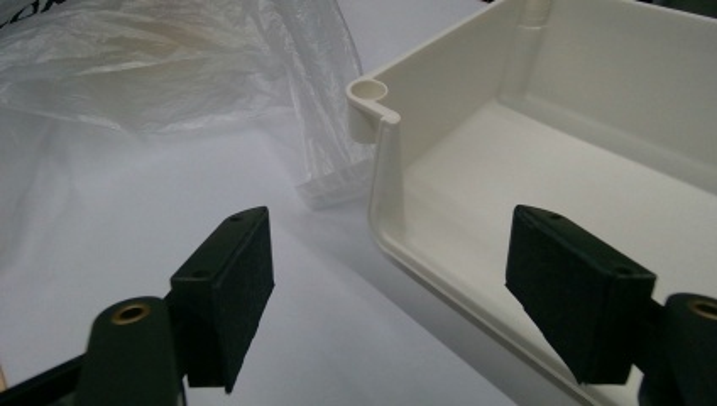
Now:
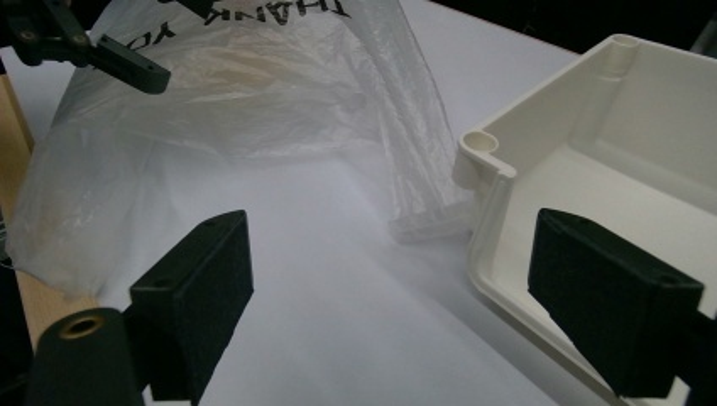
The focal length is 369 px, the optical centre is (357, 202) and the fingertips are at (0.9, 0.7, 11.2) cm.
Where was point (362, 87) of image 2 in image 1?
[272, 49]
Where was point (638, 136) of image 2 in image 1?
[565, 87]
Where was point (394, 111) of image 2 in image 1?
[303, 71]
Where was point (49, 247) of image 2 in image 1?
out of view
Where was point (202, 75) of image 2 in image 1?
[93, 42]
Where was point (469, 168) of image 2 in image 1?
[360, 119]
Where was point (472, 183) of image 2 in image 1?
[367, 136]
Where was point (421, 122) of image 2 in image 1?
[335, 82]
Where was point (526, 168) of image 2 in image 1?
[449, 125]
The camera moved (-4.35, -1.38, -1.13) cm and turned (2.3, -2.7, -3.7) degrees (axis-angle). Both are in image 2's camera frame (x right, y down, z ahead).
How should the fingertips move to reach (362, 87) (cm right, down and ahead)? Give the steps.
Match in image 1: (272, 49)
Lens distortion: small
With the camera's turn undone = (272, 49) rotated by (-2.3, 2.7, 3.7) degrees = (301, 63)
Disparity in x = 301 − 362 = -61 px
Pixels from centre = 301 − 357 = -56 px
Depth = (focal length × move right − pixels from centre × move ahead) ÷ disparity = (369 × (-4.35) − (-56) × (-1.13)) ÷ (-61) = (-1605.15 − 63.28) ÷ (-61) = -1668.43 ÷ (-61) = 27.4 cm
Right of the camera = (x − centre x) × depth ÷ focal length = (362 − 357) × 27.4 ÷ 369 = 0.4 cm
Down from the camera = (y − centre y) × depth ÷ focal length = (87 − 202) × 27.4 ÷ 369 = -8.5 cm
From the fingertips = (right, down, depth) − fingertips = (0.4, -8.5, 27.4) − (0.9, 0.7, 11.2) = (-0.5, -9.2, 16.2) cm
Is that point where the fingertips would close? no
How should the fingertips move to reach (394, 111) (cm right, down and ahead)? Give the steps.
Match in image 1: (303, 71)
Lens distortion: small
With the camera's turn undone = (303, 71) rotated by (-2.3, 2.7, 3.7) degrees = (329, 85)
Disparity in x = 329 − 394 = -65 px
Pixels from centre = 329 − 357 = -28 px
Depth = (focal length × move right − pixels from centre × move ahead) ÷ disparity = (369 × (-4.35) − (-28) × (-1.13)) ÷ (-65) = (-1605.15 − 31.64) ÷ (-65) = -1636.79 ÷ (-65) = 25.2 cm
Right of the camera = (x − centre x) × depth ÷ focal length = (394 − 357) × 25.2 ÷ 369 = 2.5 cm
Down from the camera = (y − centre y) × depth ÷ focal length = (111 − 202) × 25.2 ÷ 369 = -6.2 cm
From the fingertips = (right, down, depth) − fingertips = (2.5, -6.2, 25.2) − (0.9, 0.7, 11.2) = (1.6, -6.9, 14.0) cm
Is that point where the fingertips would close? no
